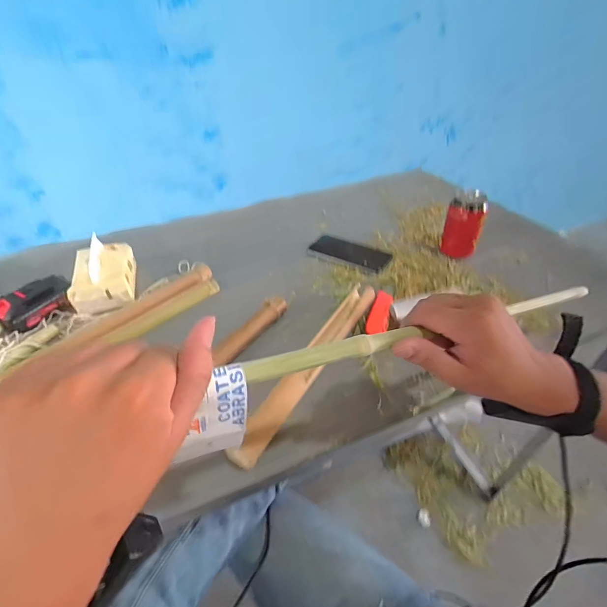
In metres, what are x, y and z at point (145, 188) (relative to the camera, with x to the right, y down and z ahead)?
(-0.531, -0.389, 1.163)

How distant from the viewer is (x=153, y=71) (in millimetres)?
1006

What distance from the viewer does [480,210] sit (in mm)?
609

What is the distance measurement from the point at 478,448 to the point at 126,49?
5.615 feet

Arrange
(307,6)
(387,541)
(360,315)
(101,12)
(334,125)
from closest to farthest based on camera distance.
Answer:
(360,315) < (101,12) < (387,541) < (307,6) < (334,125)

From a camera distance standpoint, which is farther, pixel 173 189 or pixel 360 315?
pixel 173 189

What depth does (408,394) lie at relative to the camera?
440 millimetres

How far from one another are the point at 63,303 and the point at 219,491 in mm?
440

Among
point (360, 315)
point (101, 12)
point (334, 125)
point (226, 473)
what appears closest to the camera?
point (226, 473)

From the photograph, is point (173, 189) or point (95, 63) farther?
point (173, 189)

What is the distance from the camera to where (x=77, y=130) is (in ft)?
3.354

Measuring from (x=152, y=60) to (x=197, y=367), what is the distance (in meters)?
1.151

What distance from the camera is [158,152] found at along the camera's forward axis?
1.121m

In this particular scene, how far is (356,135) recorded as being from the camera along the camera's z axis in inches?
63.24

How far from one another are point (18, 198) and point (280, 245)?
3.177 ft

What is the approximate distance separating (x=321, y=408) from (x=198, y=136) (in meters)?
1.073

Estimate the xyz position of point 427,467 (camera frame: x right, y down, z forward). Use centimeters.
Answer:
(44.0, 58.1, 122.6)

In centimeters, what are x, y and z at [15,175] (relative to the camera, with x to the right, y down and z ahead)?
(-89.1, -39.6, 106.8)

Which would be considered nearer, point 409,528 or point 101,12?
point 101,12

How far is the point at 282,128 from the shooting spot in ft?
5.103

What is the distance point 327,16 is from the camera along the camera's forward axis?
1.219m

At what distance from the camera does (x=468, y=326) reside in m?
0.273

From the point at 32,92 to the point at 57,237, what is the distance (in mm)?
447
